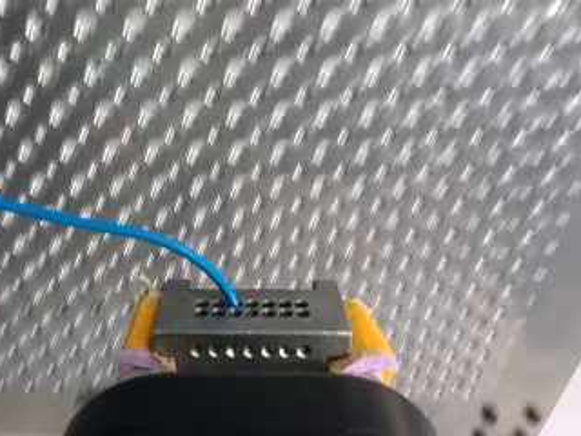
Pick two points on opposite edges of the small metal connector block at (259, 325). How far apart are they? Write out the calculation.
Real span: about 4.5 cm
Endpoints: (157, 325), (347, 325)
Span in the image = 347 - 157 = 190 px
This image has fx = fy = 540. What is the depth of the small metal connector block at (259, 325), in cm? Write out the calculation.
Depth = focal length * real span / span in the image = 540 * 4.5 / 190 = 12.8 cm
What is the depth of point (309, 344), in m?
0.127
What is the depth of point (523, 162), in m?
0.256
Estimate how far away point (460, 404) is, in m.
0.377
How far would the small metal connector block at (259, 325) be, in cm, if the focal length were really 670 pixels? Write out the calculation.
Depth = focal length * real span / span in the image = 670 * 4.5 / 190 = 15.9 cm
